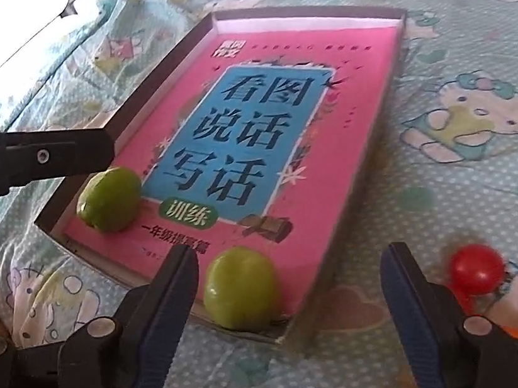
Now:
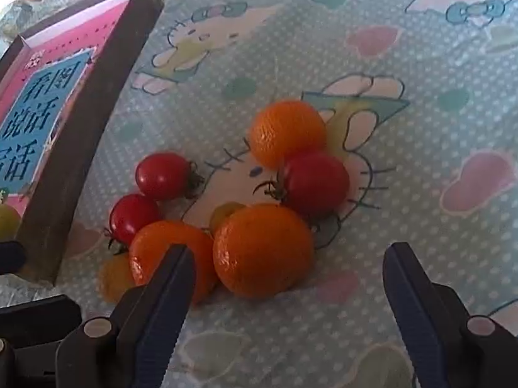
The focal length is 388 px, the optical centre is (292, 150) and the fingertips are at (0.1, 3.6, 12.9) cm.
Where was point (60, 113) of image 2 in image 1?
[301, 139]
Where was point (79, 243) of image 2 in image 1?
[352, 316]
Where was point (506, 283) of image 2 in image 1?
out of view
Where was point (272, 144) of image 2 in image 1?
out of view
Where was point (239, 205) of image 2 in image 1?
out of view
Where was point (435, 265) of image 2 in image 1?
out of view
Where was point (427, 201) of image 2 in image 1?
out of view
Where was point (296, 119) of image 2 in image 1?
out of view
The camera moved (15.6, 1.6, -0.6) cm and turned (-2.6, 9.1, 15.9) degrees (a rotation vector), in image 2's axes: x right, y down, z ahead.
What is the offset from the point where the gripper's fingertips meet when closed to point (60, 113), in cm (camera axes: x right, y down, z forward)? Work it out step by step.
In image 1: (301, 139)
Lens distortion: too large to triangulate
Estimated depth ≈ 28.8 cm
Right of the camera ≈ -19.8 cm
Down from the camera ≈ -3.2 cm
Offset = (right, down, depth) - fingertips = (-19.8, -3.2, 28.8) - (0.1, 3.6, 12.9) = (-19.9, -6.8, 15.9) cm
Between the fingers? no
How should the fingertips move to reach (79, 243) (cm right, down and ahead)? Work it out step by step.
In image 1: (352, 316)
Lens distortion: too large to triangulate
Estimated depth ≈ 21.1 cm
Right of the camera ≈ -13.3 cm
Down from the camera ≈ 5.8 cm
Offset = (right, down, depth) - fingertips = (-13.3, 5.8, 21.1) - (0.1, 3.6, 12.9) = (-13.4, 2.2, 8.2) cm
Between the fingers? no
